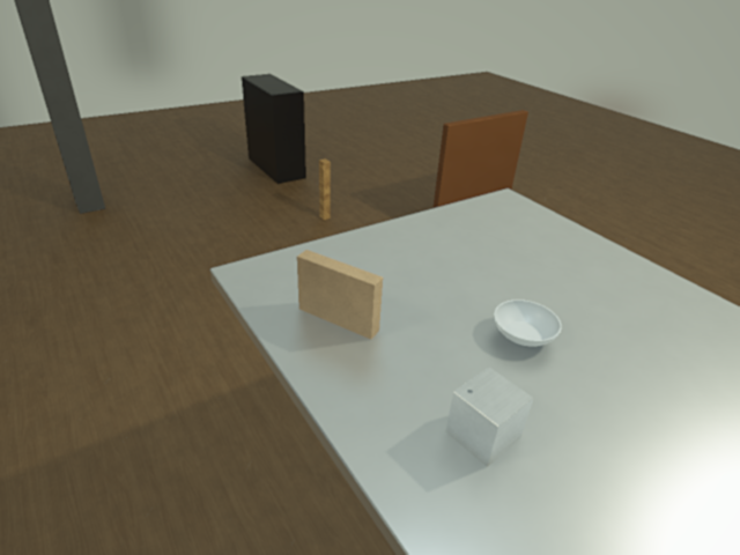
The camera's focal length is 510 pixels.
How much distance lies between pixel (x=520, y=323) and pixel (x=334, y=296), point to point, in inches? ~12.8in
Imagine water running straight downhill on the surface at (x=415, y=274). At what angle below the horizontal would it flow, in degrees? ~0 degrees
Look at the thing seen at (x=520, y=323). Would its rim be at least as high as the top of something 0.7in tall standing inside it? yes
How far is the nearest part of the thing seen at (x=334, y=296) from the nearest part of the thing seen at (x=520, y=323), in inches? ~7.4in
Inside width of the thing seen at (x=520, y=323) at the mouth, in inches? ~4.1in
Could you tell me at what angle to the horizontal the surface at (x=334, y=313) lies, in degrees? ~90 degrees
